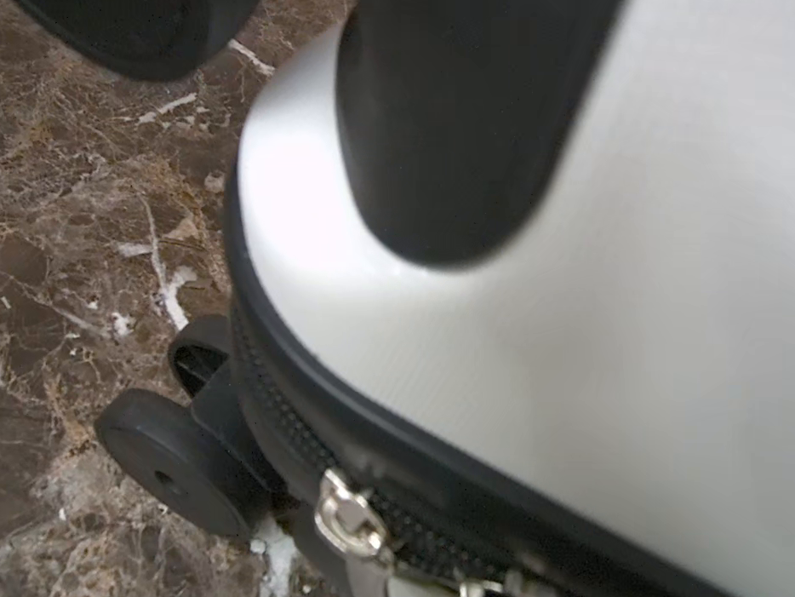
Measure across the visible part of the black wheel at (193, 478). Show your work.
Real span ≈ 5.6 cm
Endpoints: (115, 399), (249, 534)
Span in the image = sqrt((249 - 115)^2 + (534 - 399)^2) = 190 px
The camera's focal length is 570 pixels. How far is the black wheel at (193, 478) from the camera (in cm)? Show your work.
Distance = focal length * real span / span in the image = 570 * 5.6 / 190 = 16.8 cm
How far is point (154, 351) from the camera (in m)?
0.237
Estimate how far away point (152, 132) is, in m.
0.321
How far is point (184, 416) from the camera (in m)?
0.173
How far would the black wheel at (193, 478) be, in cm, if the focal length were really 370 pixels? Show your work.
Distance = focal length * real span / span in the image = 370 * 5.6 / 190 = 10.9 cm
